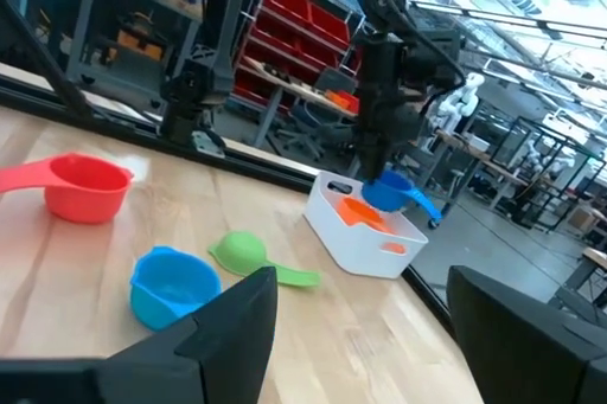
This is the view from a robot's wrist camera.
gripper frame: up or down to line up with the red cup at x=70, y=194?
down
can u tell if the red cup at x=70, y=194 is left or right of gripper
left
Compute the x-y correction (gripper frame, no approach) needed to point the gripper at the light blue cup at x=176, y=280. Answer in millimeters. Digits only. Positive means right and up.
(-146, -123)
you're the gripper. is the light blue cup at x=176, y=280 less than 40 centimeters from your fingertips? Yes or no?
Yes
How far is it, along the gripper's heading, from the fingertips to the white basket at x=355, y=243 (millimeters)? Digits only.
395
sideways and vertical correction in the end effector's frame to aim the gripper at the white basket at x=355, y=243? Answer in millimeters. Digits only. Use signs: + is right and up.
(32, -170)
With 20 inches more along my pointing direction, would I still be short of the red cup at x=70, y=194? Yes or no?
No
